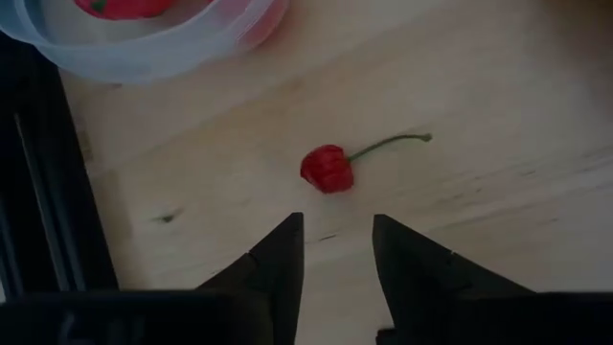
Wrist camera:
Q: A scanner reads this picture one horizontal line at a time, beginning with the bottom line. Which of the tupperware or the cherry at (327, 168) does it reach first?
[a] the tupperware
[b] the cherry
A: [b] the cherry
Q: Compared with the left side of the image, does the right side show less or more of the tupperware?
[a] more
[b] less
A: [b] less
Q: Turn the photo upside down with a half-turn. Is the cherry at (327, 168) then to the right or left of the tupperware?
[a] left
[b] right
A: [a] left
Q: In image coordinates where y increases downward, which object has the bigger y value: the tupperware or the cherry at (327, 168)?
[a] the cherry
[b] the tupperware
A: [a] the cherry
